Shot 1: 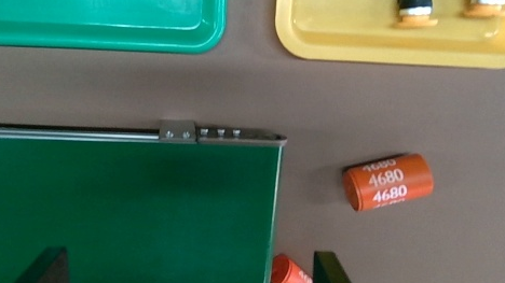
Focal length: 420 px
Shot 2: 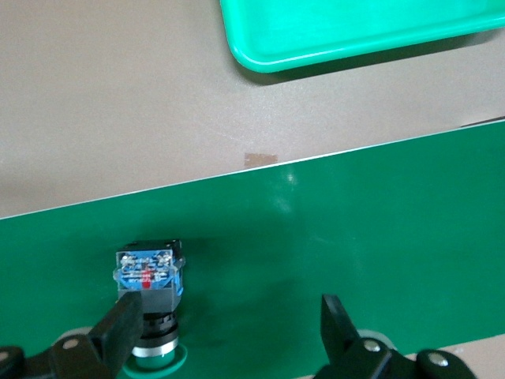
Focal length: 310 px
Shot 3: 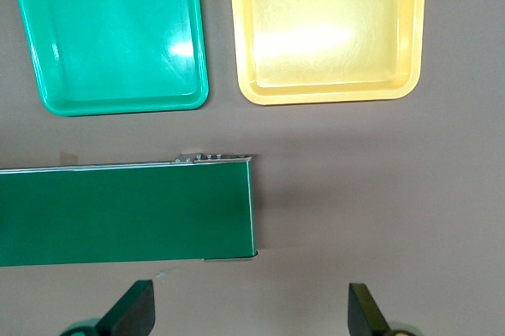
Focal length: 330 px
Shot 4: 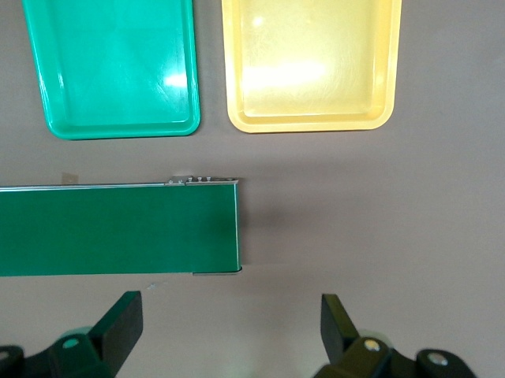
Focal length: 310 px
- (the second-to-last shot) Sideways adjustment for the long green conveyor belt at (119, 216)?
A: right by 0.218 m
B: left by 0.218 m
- B
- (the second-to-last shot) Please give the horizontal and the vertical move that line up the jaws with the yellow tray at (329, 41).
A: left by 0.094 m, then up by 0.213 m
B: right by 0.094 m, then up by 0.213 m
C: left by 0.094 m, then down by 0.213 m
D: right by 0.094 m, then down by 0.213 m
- B
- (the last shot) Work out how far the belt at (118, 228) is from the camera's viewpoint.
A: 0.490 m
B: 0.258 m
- A
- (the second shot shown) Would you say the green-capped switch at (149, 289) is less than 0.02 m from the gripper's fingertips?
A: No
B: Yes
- A
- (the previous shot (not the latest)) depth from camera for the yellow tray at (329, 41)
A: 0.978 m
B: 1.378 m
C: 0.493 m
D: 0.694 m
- C
